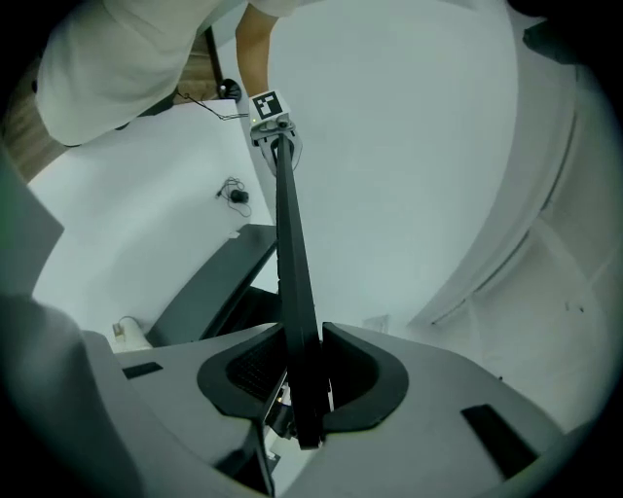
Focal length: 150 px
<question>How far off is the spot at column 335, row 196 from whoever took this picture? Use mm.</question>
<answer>1374 millimetres</answer>
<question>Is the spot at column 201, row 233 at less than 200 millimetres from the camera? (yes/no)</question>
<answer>no</answer>
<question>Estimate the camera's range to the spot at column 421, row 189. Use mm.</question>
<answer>1015 millimetres</answer>
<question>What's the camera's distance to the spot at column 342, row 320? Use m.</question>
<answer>3.067 metres</answer>
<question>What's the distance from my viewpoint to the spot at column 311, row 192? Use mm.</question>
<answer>1424 millimetres</answer>
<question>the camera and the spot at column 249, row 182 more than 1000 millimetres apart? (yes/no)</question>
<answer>no</answer>
